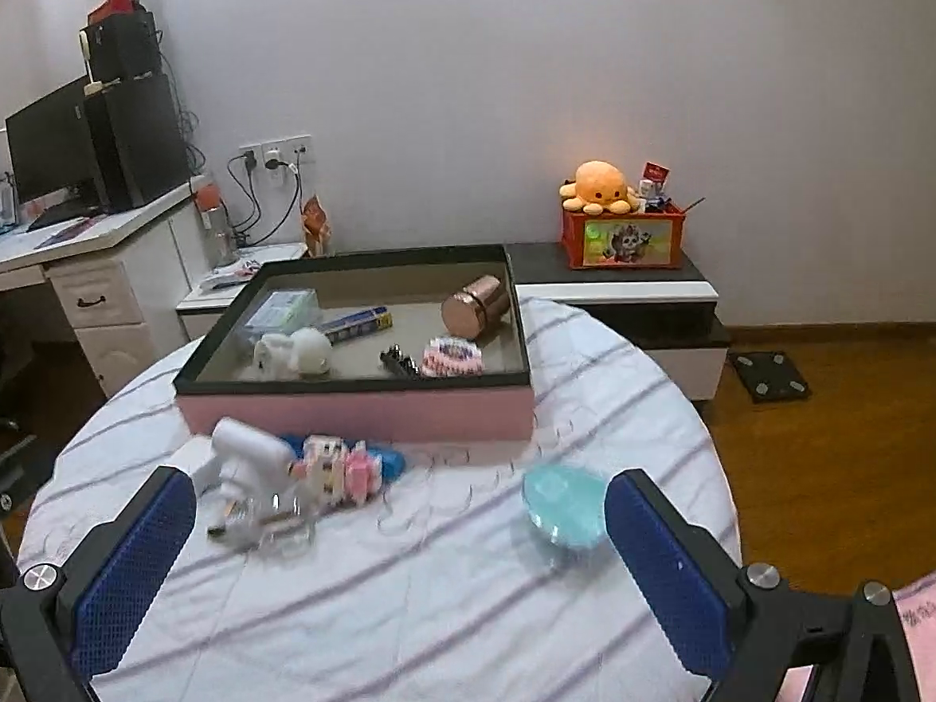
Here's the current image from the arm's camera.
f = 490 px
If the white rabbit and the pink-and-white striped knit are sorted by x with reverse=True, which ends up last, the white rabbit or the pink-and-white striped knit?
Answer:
the white rabbit
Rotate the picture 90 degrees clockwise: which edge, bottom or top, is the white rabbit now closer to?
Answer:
top
